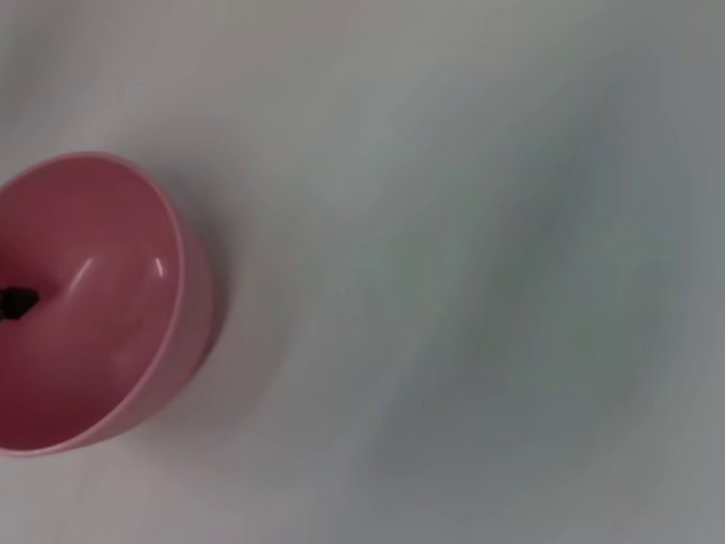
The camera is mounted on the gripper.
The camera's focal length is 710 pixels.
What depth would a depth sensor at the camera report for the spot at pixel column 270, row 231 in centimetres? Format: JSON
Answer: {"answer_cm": 29.8}
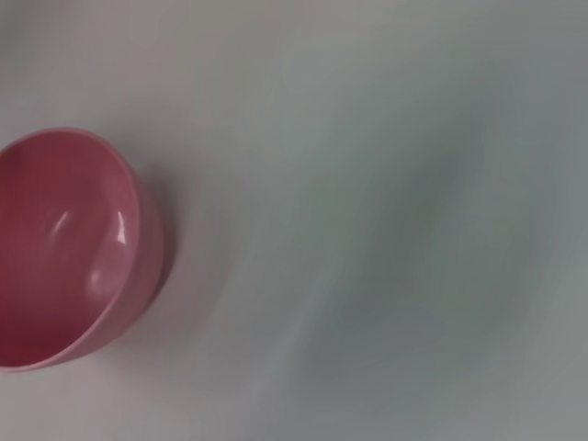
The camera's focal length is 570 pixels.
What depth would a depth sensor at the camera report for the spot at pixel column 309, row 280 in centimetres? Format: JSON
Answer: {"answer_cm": 28.1}
